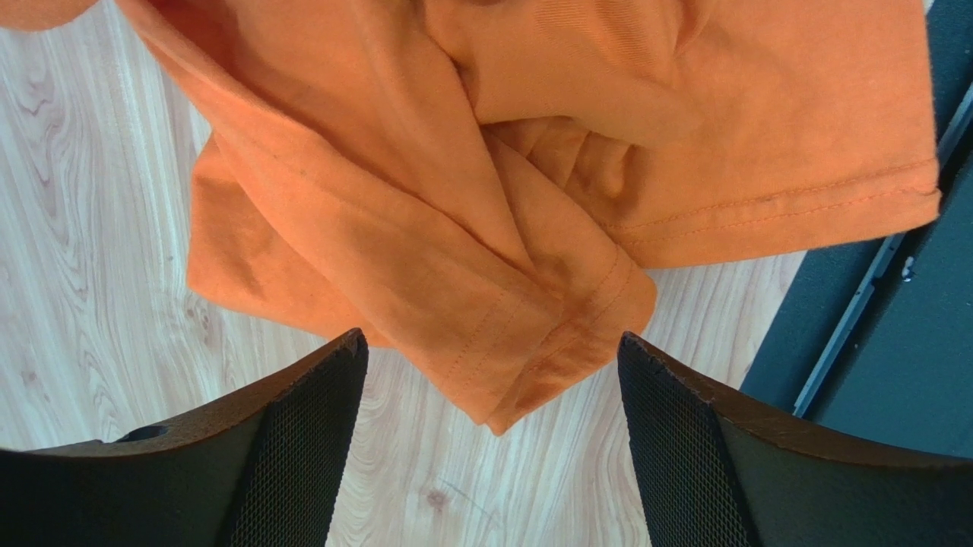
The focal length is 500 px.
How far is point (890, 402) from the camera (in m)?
0.171
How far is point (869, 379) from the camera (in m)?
0.170
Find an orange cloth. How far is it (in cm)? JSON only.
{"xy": [474, 154], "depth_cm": 14.6}
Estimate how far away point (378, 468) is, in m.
0.284
